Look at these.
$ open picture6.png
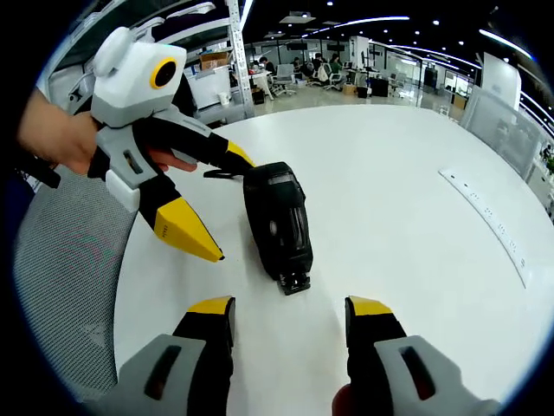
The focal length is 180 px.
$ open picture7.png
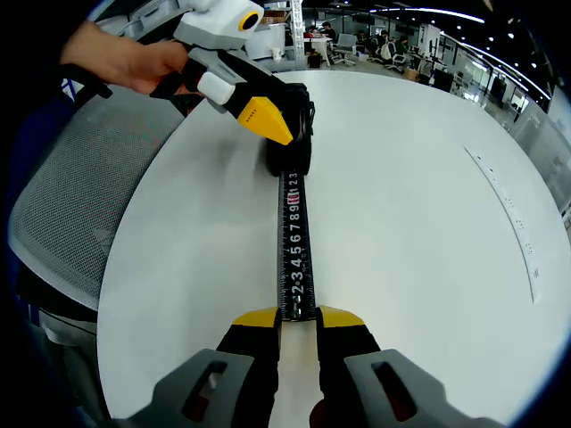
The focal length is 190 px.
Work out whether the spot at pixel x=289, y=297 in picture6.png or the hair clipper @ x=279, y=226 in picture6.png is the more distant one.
spot at pixel x=289, y=297 in picture6.png
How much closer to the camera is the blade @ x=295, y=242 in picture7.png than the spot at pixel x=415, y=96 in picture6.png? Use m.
3.508
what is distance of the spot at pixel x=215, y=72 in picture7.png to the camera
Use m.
0.111
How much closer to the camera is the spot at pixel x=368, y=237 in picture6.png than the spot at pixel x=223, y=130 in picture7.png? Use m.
0.091
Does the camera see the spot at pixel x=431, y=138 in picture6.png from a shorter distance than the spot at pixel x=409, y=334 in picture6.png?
no
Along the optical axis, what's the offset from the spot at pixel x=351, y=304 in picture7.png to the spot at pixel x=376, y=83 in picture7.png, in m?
0.269
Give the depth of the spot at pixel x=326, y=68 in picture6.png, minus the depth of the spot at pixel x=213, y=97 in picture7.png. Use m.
3.879
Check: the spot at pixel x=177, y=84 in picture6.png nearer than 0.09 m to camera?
no
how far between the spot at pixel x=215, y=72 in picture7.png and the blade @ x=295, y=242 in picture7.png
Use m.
0.153
